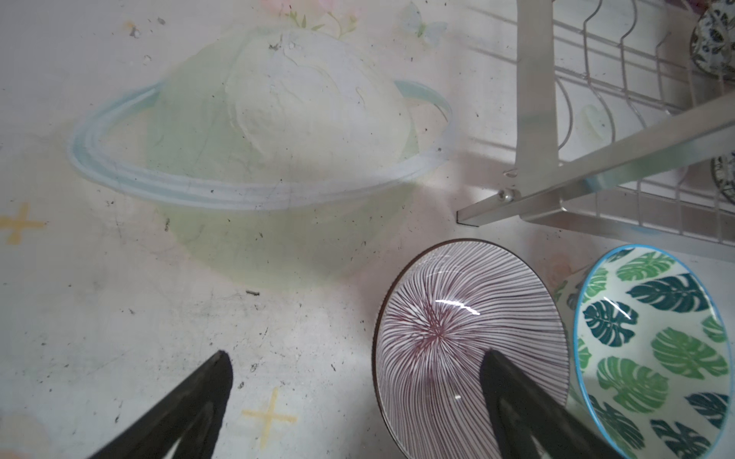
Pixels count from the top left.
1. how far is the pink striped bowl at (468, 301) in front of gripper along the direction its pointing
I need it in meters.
0.07 m
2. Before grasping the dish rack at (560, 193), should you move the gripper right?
Yes
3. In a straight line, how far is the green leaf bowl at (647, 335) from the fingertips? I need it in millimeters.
246 mm
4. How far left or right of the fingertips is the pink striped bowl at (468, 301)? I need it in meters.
0.08 m right
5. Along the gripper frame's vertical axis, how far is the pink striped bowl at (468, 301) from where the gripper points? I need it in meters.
0.04 m down
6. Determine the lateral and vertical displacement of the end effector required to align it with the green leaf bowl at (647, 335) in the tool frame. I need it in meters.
0.22 m right, then 0.07 m down
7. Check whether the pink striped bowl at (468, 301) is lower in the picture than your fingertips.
No
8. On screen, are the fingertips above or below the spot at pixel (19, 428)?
Above
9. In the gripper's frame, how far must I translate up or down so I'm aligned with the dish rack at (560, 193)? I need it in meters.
0.04 m up
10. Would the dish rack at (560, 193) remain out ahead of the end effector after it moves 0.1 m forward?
No
